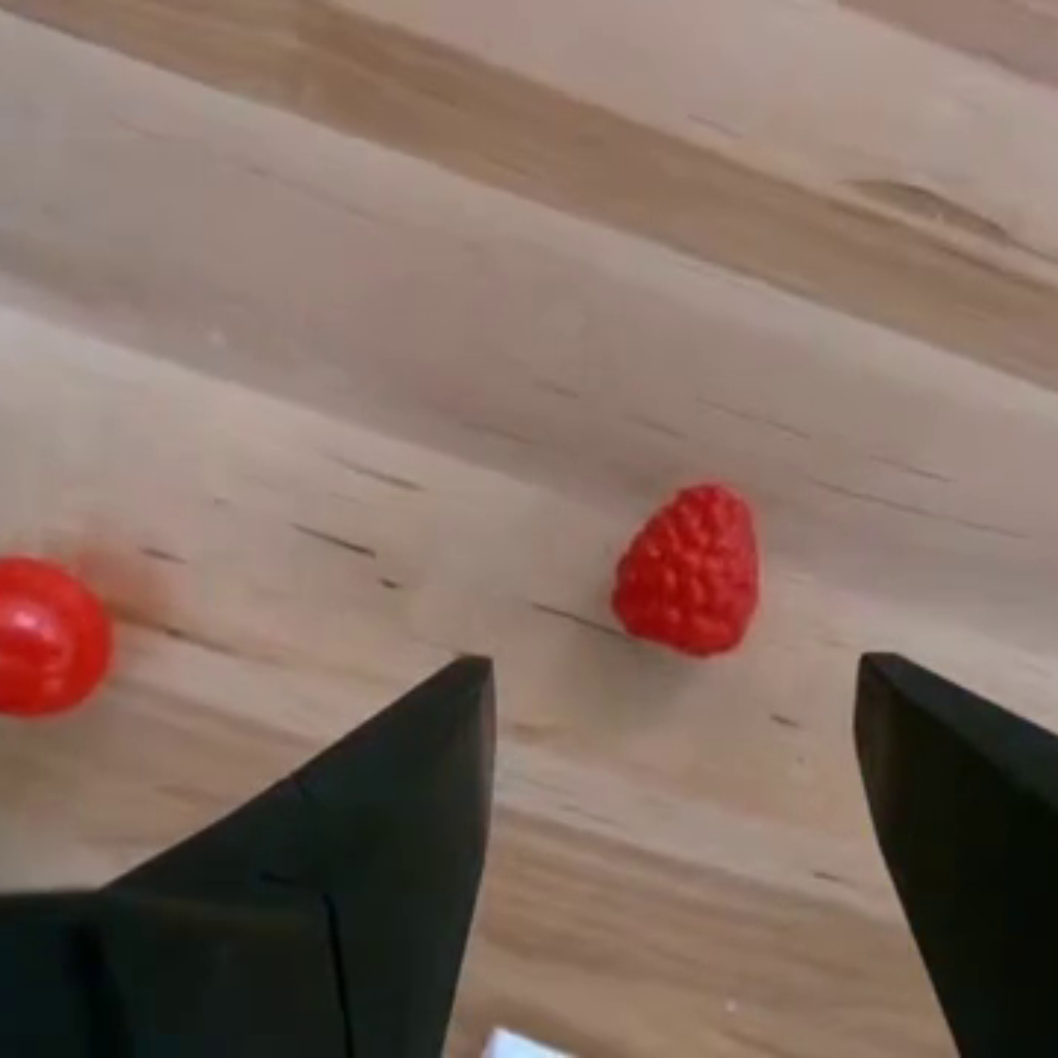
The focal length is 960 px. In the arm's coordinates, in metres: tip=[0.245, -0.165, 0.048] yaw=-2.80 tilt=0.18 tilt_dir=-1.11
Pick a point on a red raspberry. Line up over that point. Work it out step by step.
Red raspberry: at (686, 592)
Going straight down, the gripper lands at: (671, 605)
Error right in the image ~ 0.003 m
Error up in the image ~ 0.001 m
Image right, in the arm's axes = (cos(yaw), sin(yaw)) = (cos(-2.80), sin(-2.80)) = (-0.942, -0.335)
Image up, in the arm's axes = (-sin(yaw), cos(yaw)) = (0.335, -0.942)
Move = error right * image right + error up * image up = 0.003 * (-0.942, -0.335) + 0.001 * (0.335, -0.942) = (-0.002, -0.002) m
Target = tip + move = (0.245, -0.165) + (-0.002, -0.002) = (0.243, -0.167) m
Distance to move = sqrt((-0.002)**2 + (-0.002)**2) = 0.003 m
Lined up to begin with (within 0.02 m)? 0.003 < 0.02, so yes
